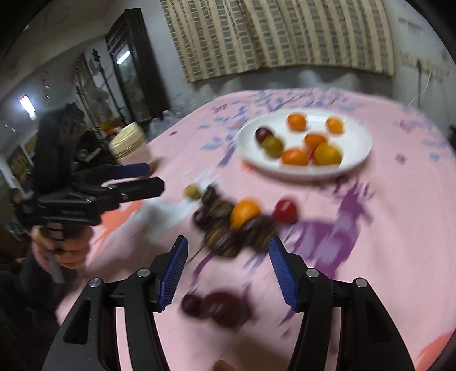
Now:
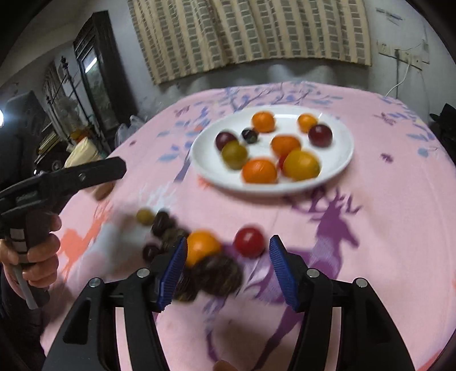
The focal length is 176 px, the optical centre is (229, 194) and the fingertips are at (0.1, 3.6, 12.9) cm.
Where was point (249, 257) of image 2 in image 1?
[285, 223]
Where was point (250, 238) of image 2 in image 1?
[287, 208]
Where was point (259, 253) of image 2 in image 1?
[293, 221]
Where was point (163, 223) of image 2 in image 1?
[212, 195]
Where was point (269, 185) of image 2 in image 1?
[302, 170]
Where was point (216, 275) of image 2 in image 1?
[259, 234]
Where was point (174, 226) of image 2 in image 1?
[221, 198]
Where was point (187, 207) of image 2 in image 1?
[232, 184]
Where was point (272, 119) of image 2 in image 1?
[303, 121]
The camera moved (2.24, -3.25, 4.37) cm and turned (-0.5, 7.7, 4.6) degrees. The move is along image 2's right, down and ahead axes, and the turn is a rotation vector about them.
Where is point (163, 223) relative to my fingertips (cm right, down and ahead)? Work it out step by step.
In image 1: (212, 195)
Lens distortion: too large to triangulate
Depth ≈ 19.0 cm
Right of the camera ≈ -7.6 cm
Down from the camera ≈ 3.3 cm
From the fingertips = (right, down, depth) - fingertips = (-7.6, 3.3, 19.0) - (0.1, 3.6, 12.9) = (-7.7, -0.3, 6.1) cm
Between the fingers? no
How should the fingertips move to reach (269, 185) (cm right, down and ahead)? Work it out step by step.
In image 1: (302, 170)
Lens distortion: too large to triangulate
Depth ≈ 18.9 cm
Right of the camera = (x - centre x) · depth / focal length = (269 - 229) · 18.9 / 176 = 4.3 cm
Down from the camera = (y - centre y) · depth / focal length = (185 - 194) · 18.9 / 176 = -1.0 cm
From the fingertips = (right, down, depth) - fingertips = (4.3, -1.0, 18.9) - (0.1, 3.6, 12.9) = (4.2, -4.6, 6.0) cm
Between the fingers? no
